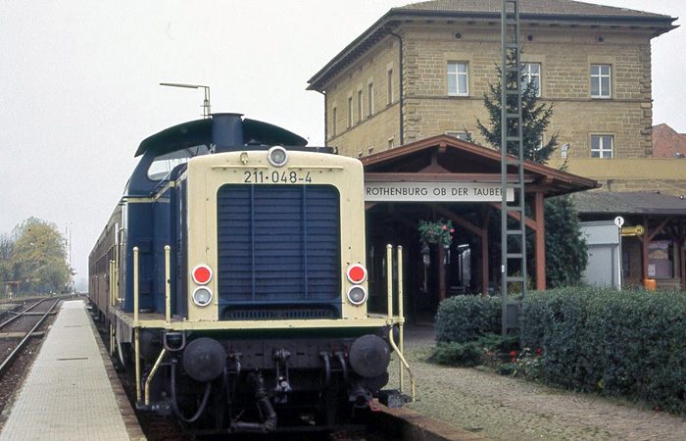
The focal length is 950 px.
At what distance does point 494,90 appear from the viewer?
1271 inches

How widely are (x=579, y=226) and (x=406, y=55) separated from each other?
17.6 meters

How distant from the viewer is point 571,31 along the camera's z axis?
1714 inches

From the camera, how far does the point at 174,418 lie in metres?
10.5

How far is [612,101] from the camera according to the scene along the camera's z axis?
4431cm

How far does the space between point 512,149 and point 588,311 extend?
60.1 ft

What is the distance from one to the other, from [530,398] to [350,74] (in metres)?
39.8

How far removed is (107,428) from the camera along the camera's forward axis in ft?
29.9

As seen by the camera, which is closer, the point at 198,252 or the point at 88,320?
the point at 198,252

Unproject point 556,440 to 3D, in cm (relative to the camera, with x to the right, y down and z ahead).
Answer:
(179, 185, 800)

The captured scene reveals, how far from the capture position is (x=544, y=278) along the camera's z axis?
19266 mm

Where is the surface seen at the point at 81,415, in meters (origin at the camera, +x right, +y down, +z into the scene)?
(-2.77, 2.06, 10.09)

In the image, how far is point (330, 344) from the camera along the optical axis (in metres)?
8.65

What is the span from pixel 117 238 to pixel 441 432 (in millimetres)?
6895

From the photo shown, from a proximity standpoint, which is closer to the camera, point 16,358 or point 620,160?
point 16,358

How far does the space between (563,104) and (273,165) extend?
36485 mm

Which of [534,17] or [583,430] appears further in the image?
[534,17]

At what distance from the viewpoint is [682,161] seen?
41.3 m

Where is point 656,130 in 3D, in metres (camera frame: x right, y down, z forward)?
(25.61, -7.33, 77.88)

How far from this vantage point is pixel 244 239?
350 inches

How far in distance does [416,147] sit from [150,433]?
9.80m

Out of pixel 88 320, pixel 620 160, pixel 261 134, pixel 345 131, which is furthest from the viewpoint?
pixel 345 131

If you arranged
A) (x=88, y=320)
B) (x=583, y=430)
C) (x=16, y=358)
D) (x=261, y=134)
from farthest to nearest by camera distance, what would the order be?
1. (x=88, y=320)
2. (x=16, y=358)
3. (x=261, y=134)
4. (x=583, y=430)
